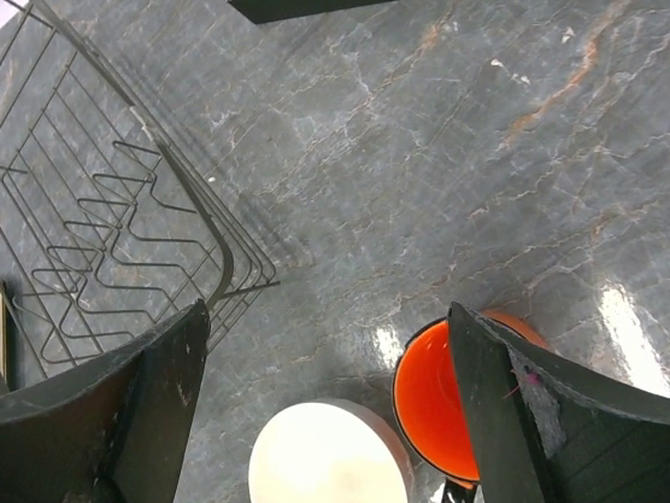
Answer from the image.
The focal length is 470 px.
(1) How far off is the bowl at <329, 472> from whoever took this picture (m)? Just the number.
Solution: 0.344
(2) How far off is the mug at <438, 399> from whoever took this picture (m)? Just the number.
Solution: 0.310
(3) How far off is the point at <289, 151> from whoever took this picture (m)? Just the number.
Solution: 0.410
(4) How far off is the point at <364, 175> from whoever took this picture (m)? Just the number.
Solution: 0.378
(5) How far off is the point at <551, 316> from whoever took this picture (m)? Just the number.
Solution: 0.312
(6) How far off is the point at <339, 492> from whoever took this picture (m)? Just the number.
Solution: 0.346
